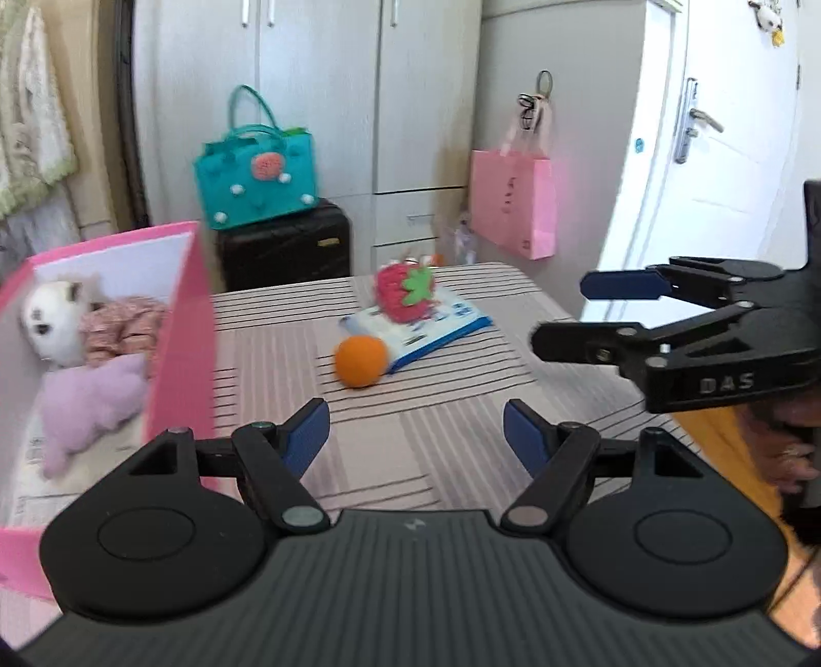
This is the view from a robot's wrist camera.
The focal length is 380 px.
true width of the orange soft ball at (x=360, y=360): 4 cm
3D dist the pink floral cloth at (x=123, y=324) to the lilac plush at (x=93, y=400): 11 cm
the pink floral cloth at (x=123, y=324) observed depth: 27 cm
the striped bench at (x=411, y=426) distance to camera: 27 cm
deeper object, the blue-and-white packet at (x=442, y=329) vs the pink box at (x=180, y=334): the blue-and-white packet
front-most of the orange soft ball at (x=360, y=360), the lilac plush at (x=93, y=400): the lilac plush
